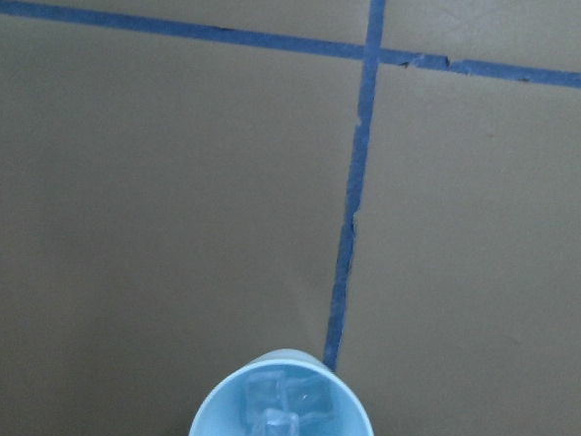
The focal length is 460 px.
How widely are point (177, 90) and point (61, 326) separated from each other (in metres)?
0.160

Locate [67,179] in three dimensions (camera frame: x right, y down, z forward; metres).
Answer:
(-0.137, -0.024, 0.282)

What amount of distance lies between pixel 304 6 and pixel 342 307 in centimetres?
19.2

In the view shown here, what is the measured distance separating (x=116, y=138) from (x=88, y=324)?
0.114 meters

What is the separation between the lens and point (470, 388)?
0.267 m

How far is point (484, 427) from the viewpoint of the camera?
0.265 meters

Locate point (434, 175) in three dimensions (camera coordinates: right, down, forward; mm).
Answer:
(89, -26, 280)

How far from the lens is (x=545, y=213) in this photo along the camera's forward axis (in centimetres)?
27.7

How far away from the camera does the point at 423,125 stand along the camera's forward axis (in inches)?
11.15

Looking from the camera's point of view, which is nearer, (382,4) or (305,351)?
(305,351)

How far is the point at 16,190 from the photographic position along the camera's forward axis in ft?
0.925

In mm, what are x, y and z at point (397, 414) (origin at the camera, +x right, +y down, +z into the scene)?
(63, 116, 266)

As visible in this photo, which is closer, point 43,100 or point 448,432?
point 448,432

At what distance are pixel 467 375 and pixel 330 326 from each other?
0.282 feet

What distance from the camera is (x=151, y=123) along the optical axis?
285 millimetres

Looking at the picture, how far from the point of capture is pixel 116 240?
0.913 feet

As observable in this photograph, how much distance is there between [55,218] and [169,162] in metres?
0.077

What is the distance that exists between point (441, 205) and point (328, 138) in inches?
3.19

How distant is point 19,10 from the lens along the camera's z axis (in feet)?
0.964

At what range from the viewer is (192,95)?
0.941 ft

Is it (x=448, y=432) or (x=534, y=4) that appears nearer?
(x=448, y=432)
